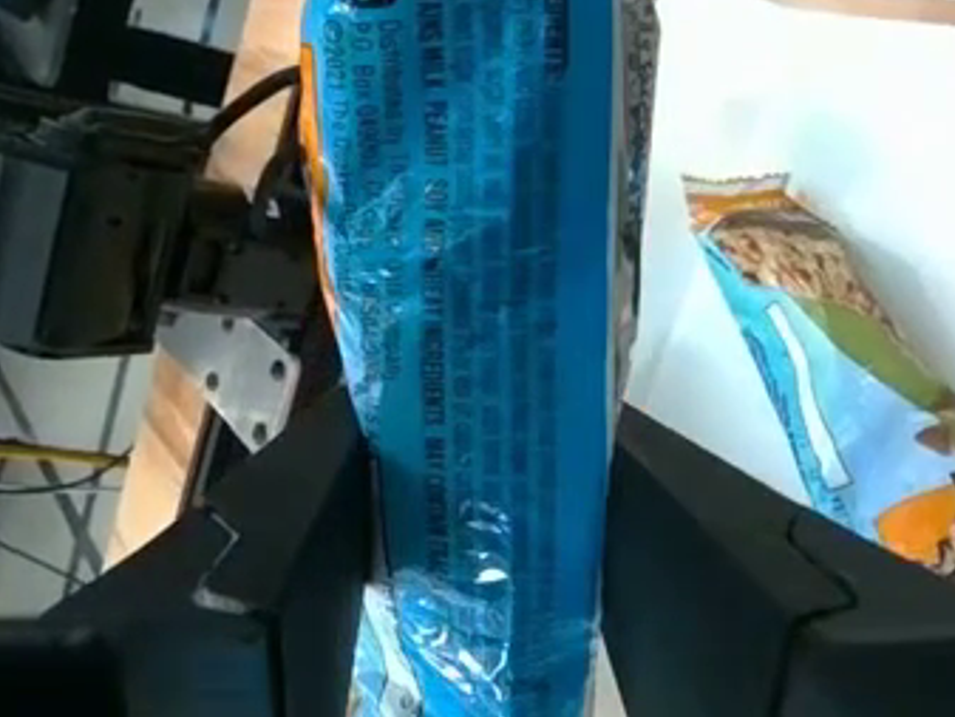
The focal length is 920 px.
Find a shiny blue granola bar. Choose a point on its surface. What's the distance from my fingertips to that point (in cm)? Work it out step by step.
Where the fingertips would meet: at (472, 427), depth ≈ 11.0 cm
Shiny blue granola bar: at (483, 233), depth ≈ 7.9 cm
Ahead = object depth − fingertip depth = 7.9 − 11.0 = -3.1 cm
Right of the fingertips ≈ -0.2 cm
Down from the fingertips ≈ -2.2 cm
Straight-line distance = √(ahead² + right² + down²) = √((-3.1)² + (-0.2)² + (-2.2)²) = 3.8 cm
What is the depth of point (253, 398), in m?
0.405
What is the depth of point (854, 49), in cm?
22.5
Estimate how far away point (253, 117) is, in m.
0.469
